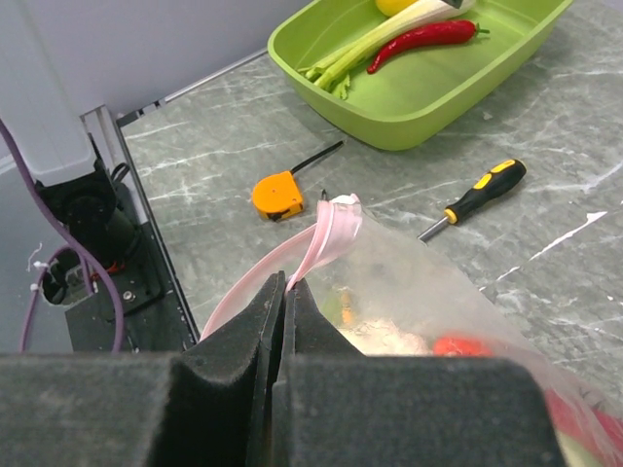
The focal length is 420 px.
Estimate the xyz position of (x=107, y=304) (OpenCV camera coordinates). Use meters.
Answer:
(-0.234, 0.081, 0.477)

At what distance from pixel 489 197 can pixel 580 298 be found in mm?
131

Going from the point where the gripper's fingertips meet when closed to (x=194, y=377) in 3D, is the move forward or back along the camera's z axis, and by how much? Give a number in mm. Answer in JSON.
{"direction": "back", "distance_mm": 110}

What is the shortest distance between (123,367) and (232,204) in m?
0.510

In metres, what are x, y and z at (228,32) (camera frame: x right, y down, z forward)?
(-0.140, -0.337, 0.701)

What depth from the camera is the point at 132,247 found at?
0.504m

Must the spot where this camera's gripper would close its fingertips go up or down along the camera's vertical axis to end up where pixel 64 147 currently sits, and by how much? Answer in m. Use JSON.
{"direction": "up", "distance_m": 0.095}

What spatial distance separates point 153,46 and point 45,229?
1.067 ft

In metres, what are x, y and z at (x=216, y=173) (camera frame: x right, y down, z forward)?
(-0.129, -0.081, 0.567)

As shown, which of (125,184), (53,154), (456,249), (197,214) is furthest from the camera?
(125,184)

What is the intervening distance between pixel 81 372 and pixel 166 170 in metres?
0.594

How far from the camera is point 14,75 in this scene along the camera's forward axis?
0.314 metres

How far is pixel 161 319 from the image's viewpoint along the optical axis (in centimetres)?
46.2

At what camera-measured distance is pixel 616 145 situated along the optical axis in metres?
0.482

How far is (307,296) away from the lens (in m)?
0.121

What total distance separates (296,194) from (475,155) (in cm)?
22.0

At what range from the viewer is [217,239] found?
0.508 metres

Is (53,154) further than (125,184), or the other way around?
(125,184)

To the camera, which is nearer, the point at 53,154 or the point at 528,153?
the point at 53,154

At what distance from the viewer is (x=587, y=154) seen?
1.581 ft

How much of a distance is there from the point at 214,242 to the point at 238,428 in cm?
46.5

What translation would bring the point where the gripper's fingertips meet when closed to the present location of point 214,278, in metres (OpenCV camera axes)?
(-0.102, 0.033, 0.330)

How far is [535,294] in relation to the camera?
40.9cm

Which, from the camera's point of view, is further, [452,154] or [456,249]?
[452,154]

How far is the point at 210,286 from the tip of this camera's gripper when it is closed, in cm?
34.6

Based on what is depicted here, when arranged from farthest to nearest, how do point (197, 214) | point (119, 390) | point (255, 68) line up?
point (255, 68), point (197, 214), point (119, 390)

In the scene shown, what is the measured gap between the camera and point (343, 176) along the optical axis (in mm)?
526
